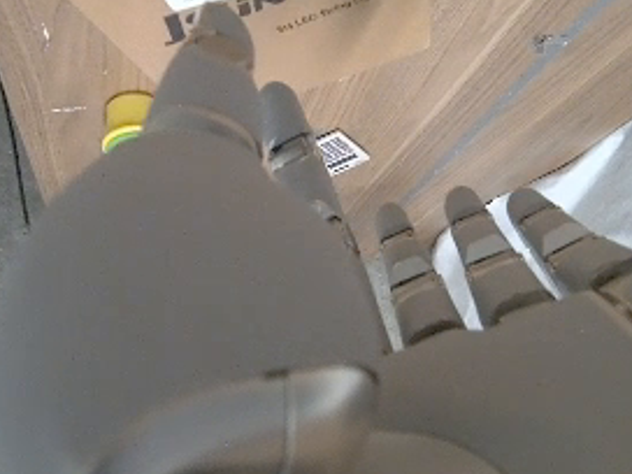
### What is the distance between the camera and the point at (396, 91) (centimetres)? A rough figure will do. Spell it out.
Forty-nine centimetres

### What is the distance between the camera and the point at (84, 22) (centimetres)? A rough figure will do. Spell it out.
Thirty-four centimetres

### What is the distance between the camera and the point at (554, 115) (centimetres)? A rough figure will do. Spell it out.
Sixty-two centimetres

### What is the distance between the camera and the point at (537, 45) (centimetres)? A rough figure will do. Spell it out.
Forty-seven centimetres

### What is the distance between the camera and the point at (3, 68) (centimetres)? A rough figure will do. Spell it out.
Thirty-six centimetres

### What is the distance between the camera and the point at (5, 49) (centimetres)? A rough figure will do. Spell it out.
Thirty-five centimetres

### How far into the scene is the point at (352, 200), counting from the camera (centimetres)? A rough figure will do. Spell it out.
Seventy-three centimetres

